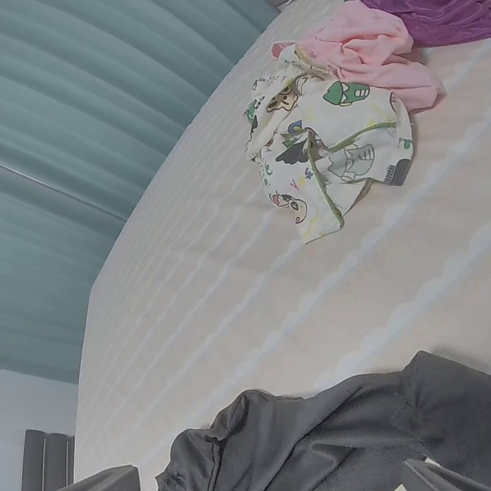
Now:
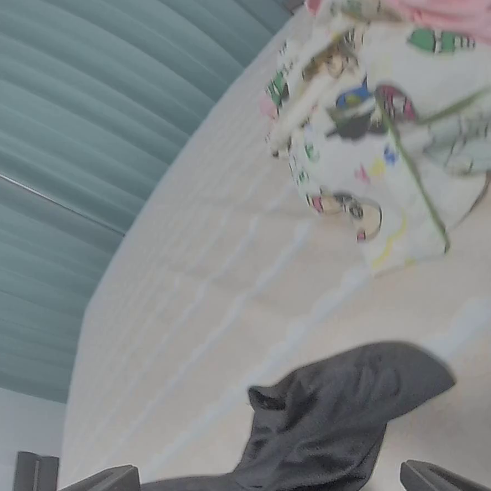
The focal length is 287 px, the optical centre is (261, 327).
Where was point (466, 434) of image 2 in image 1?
[343, 321]
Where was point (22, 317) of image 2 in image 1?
[28, 301]
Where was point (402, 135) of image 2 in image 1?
[316, 160]
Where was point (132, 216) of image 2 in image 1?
[132, 202]
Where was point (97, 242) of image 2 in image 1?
[98, 227]
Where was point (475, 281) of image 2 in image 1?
[354, 242]
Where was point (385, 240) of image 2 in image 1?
[308, 223]
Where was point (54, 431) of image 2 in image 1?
[64, 409]
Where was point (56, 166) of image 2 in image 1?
[59, 158]
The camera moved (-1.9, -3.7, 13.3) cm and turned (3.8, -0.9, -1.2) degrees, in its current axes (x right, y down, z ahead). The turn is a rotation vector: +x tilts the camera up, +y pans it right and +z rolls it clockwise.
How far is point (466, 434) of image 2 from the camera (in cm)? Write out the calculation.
Same point in image 1: (343, 321)
Lens distortion: too large to triangulate
Estimated depth ≈ 11.0 cm
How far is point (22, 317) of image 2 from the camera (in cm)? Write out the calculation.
Same point in image 1: (28, 301)
Lens distortion: too large to triangulate
Estimated depth ≈ 150.1 cm
